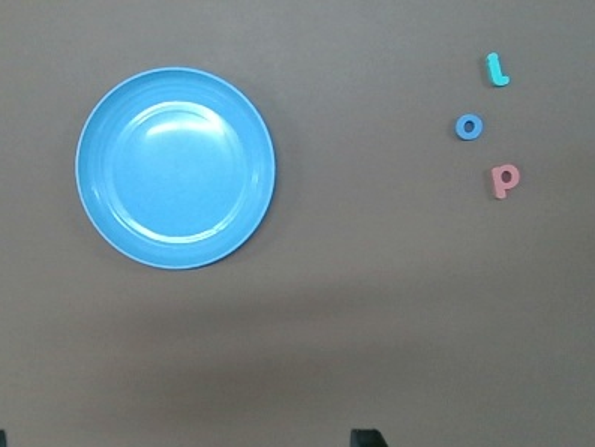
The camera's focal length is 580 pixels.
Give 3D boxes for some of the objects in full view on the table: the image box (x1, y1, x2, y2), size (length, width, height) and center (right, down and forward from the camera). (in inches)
- blue plate: [76, 68, 276, 268]; [7.6, 7.5, 0.7]; [-4.8, -2.1, 22.5] in

